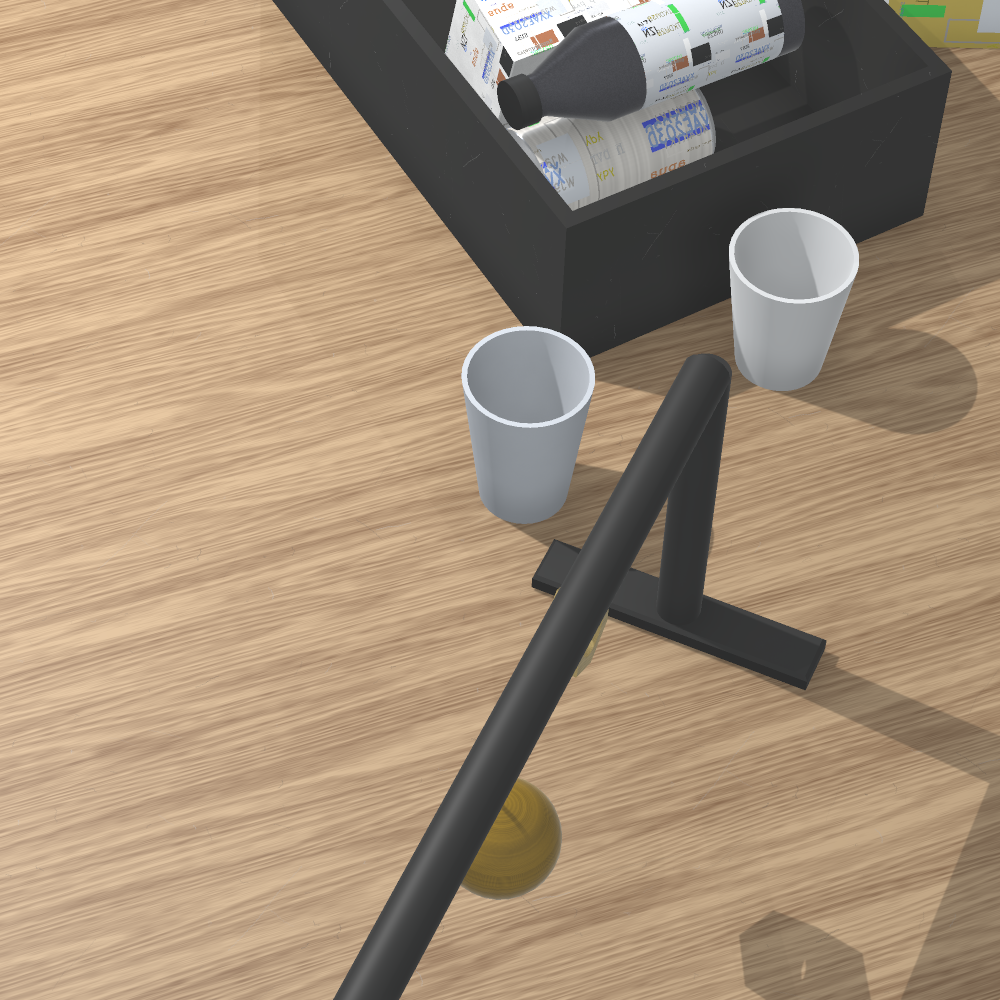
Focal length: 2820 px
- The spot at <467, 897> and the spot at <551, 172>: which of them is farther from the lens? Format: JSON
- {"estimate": "spot at <551, 172>"}
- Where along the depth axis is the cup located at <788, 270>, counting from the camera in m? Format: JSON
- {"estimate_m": 1.64}
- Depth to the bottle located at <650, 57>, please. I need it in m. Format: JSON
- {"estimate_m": 1.64}
